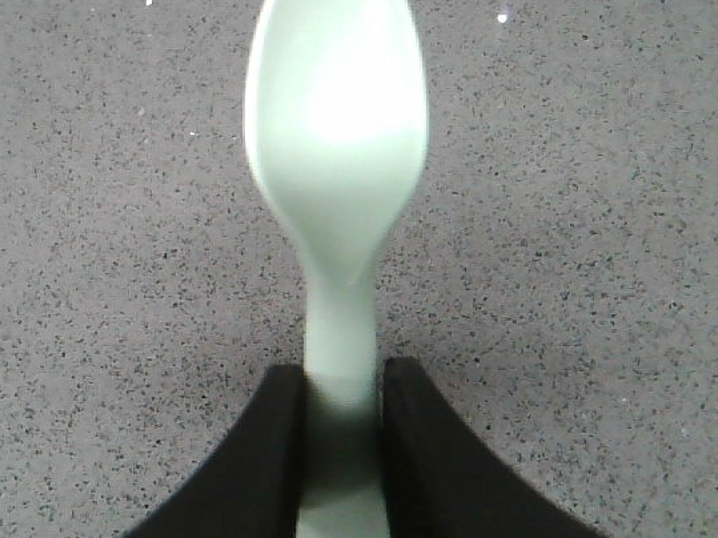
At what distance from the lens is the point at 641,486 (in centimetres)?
32.5

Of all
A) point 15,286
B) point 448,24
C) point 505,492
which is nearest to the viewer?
point 505,492

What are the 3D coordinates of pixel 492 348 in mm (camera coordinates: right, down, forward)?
(68, 40, 342)

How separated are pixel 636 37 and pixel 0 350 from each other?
39.3cm

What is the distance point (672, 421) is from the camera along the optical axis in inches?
13.08

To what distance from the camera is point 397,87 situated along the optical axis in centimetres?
13.0

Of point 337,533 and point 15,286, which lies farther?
point 15,286

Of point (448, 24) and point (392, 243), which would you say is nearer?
point (392, 243)

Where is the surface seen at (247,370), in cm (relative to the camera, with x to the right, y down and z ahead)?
(-5.8, 5.3, 34.3)

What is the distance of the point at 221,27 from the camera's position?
15.44 inches

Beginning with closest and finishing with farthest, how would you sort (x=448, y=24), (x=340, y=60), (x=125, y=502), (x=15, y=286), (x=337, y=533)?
(x=337, y=533), (x=340, y=60), (x=125, y=502), (x=15, y=286), (x=448, y=24)

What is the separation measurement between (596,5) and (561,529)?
0.385 metres

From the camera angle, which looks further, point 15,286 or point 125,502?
point 15,286

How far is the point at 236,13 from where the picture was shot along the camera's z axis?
39.4cm

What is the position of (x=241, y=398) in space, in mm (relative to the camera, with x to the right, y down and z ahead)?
(-60, 66, 340)

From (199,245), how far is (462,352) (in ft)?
0.500

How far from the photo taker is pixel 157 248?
0.359m

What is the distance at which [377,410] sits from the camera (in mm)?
115

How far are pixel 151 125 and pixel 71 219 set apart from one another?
0.069 metres

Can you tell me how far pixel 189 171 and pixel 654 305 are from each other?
0.849ft

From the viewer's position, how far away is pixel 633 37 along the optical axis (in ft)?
1.257

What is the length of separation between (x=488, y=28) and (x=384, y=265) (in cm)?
15.7

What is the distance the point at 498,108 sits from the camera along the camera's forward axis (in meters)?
0.375
